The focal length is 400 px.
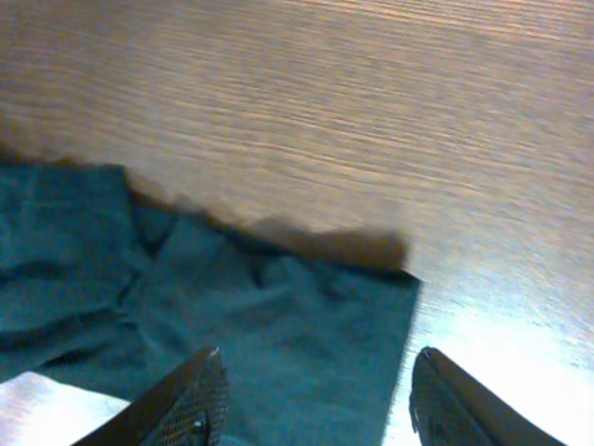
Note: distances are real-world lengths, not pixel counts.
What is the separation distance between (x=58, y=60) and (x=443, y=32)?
259 mm

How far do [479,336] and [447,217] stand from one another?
3.23 inches

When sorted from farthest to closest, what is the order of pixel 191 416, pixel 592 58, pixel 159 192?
pixel 159 192, pixel 592 58, pixel 191 416

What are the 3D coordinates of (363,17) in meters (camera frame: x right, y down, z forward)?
(0.041, -0.125, 0.241)

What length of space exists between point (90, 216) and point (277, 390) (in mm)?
172

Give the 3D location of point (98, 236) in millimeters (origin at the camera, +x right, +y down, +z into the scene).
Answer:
(-134, 9, 279)

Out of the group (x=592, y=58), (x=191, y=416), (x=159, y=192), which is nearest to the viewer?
(x=191, y=416)

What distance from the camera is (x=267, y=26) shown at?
0.833 ft

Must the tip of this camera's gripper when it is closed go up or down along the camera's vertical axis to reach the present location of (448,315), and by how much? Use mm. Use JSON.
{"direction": "down", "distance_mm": 26}

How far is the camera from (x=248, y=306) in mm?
266

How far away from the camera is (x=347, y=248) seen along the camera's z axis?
265 mm

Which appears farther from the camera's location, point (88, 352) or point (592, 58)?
point (88, 352)

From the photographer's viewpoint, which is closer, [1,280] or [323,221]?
[323,221]

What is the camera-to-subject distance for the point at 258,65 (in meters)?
0.259

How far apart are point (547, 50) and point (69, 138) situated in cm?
31.9

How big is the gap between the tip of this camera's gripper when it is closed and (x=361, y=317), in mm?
159

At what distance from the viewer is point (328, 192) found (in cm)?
26.2

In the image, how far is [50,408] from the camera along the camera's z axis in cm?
33.8

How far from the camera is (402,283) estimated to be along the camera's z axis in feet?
0.812

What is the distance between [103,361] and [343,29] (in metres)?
0.285

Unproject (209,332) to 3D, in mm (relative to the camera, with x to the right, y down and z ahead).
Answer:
(-58, 74, 274)

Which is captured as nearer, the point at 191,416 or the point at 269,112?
the point at 191,416

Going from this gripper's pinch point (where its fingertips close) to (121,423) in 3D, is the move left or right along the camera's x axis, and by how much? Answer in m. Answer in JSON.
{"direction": "left", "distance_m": 0.031}

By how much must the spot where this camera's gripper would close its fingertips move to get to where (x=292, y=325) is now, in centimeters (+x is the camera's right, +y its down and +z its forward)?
(-0.7, 3.1, 16.5)

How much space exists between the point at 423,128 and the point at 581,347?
172 millimetres

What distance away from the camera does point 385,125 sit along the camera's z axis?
248mm

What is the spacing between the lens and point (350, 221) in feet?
0.858
